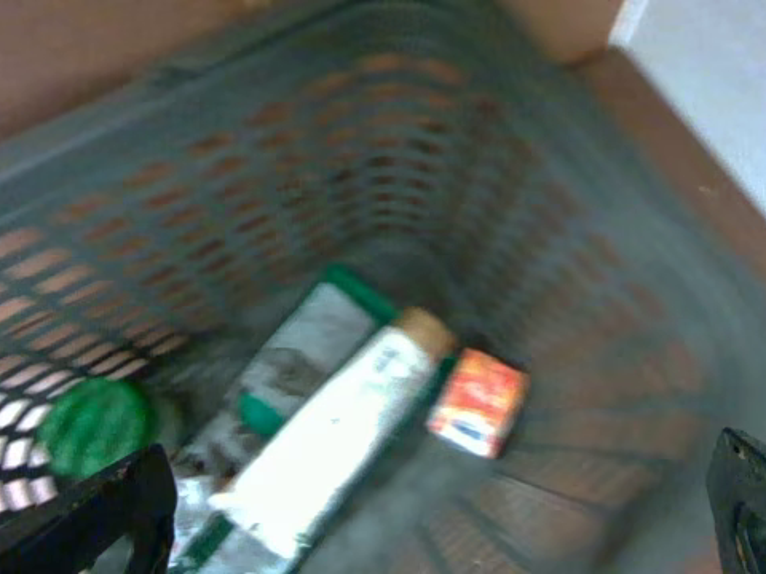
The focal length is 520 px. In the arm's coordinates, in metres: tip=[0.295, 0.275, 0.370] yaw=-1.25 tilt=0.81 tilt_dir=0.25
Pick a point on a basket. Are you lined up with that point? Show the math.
Basket: at (367, 136)
Where the gripper would land if lowered straight down: (398, 476)
Offset right in the image ≈ -0.028 m
Offset up in the image ≈ 0.213 m
Image right, in the arm's axes = (cos(yaw), sin(yaw)) = (cos(-1.25), sin(-1.25)) = (0.315, -0.949)
Image up, in the arm's axes = (-sin(yaw), cos(yaw)) = (0.949, 0.315)
Move = offset right × image right + offset up × image up = -0.028 × (0.315, -0.949) + 0.213 × (0.949, 0.315) = (0.193, 0.094) m
Goal = tip + move = (0.295, 0.275) + (0.193, 0.094) = (0.488, 0.369) m
Length of the move = √(0.193² + 0.094²) = 0.215 m
Lined up (within 0.02 m)? 0.215 ≥ 0.02, so no
